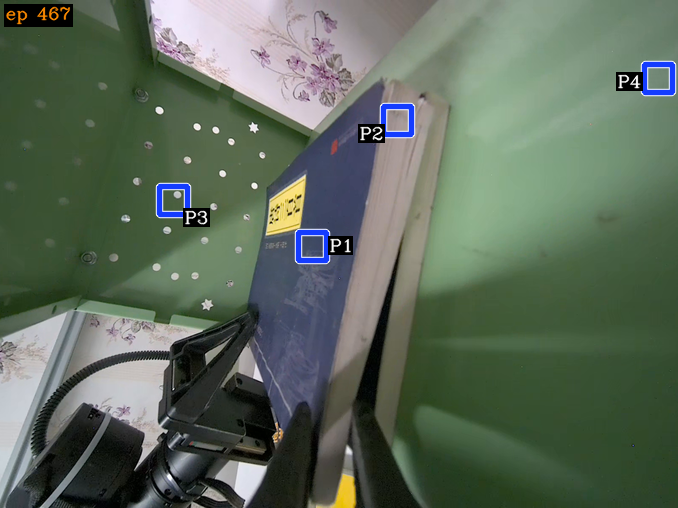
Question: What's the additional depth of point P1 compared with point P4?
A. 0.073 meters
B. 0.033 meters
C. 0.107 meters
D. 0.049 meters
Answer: A. 0.073 meters

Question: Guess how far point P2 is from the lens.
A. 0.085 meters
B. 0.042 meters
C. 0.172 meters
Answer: A. 0.085 meters

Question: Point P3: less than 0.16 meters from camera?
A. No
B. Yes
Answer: A. No

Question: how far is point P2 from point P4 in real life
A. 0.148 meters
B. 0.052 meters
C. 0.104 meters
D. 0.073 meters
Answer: B. 0.052 meters

